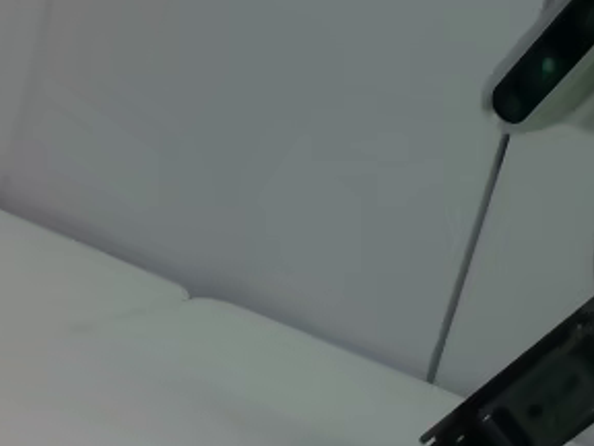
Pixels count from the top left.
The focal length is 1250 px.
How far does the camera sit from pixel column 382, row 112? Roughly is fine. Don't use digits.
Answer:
Ninety centimetres
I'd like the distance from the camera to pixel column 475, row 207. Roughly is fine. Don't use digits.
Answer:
Eighty-eight centimetres
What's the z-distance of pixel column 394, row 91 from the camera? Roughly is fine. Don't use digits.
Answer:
Eighty-nine centimetres
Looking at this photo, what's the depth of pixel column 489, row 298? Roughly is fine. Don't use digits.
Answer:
Eighty-eight centimetres
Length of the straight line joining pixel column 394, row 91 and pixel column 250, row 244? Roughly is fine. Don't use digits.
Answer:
Sixteen centimetres
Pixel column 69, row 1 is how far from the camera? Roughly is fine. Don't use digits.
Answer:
Ninety-nine centimetres
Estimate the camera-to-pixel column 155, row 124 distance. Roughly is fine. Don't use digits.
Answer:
Ninety-seven centimetres
